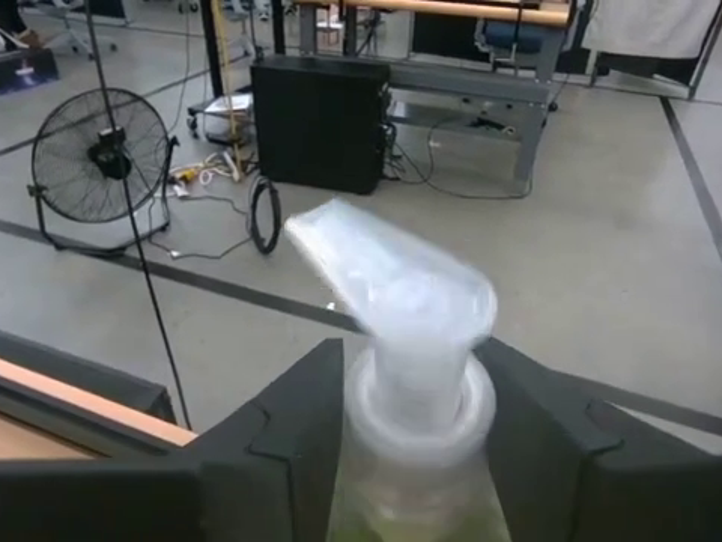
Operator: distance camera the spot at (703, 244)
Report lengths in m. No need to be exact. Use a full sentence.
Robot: The depth of the spot at (703, 244) is 2.16 metres.
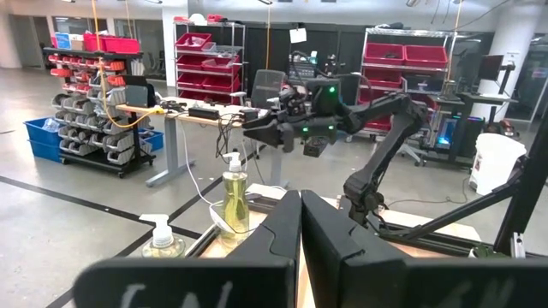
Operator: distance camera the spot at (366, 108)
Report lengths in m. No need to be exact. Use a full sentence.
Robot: The depth of the spot at (366, 108) is 0.68 metres.
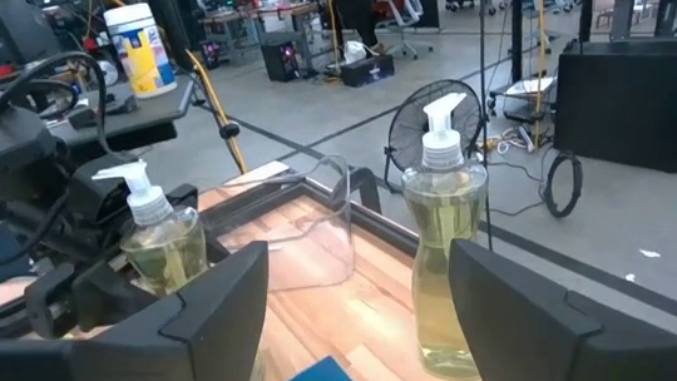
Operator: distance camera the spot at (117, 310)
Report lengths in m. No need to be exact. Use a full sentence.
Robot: The depth of the spot at (117, 310) is 0.31 metres.
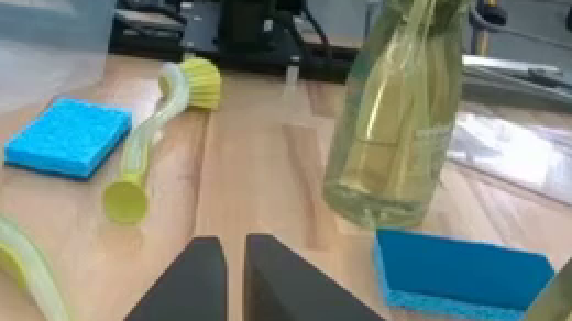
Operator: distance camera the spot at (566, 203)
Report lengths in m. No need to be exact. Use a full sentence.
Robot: The depth of the spot at (566, 203) is 0.58 metres.
